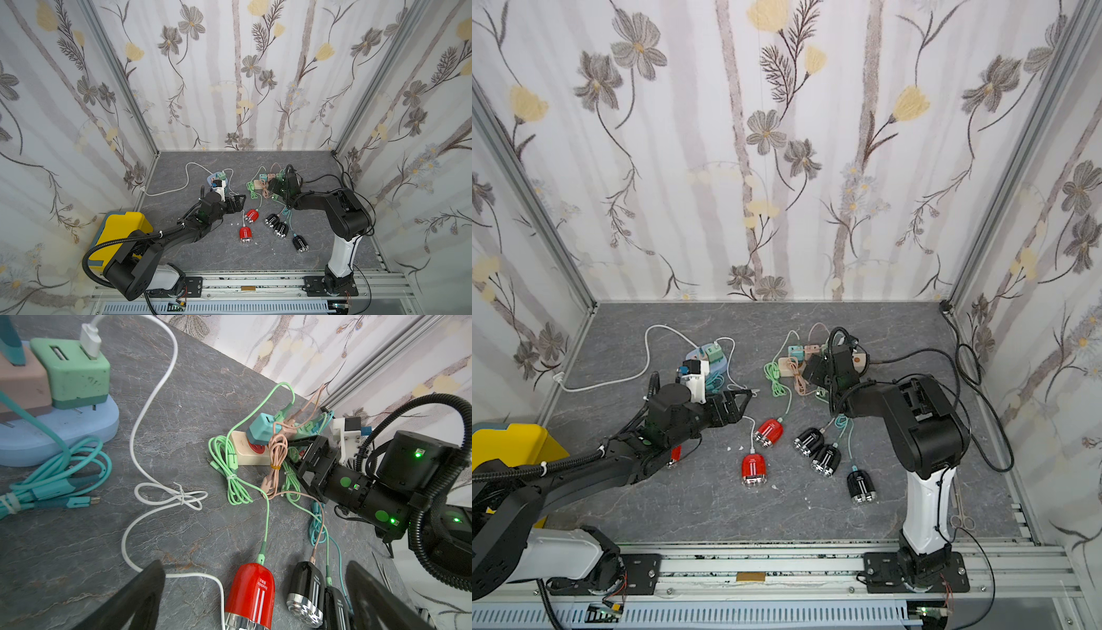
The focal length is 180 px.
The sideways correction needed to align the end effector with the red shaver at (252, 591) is 4 mm to the left.
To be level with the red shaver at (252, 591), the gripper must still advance 51 mm.
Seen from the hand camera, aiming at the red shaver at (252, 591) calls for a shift down.
